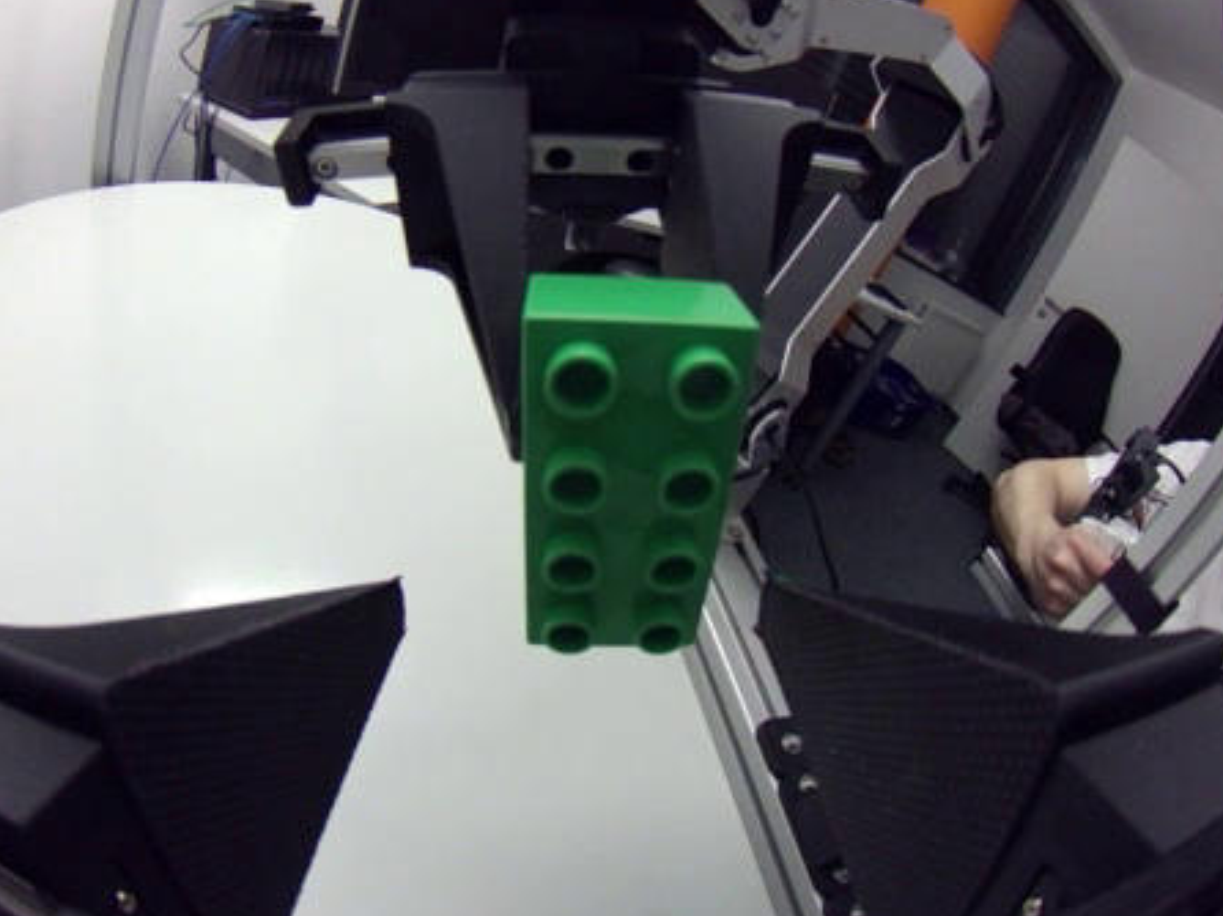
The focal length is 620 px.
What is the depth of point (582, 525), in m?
0.091
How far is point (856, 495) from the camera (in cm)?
222.4
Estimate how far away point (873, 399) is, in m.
2.595
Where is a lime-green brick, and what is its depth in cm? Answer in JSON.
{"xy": [640, 344], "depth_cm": 7.7}
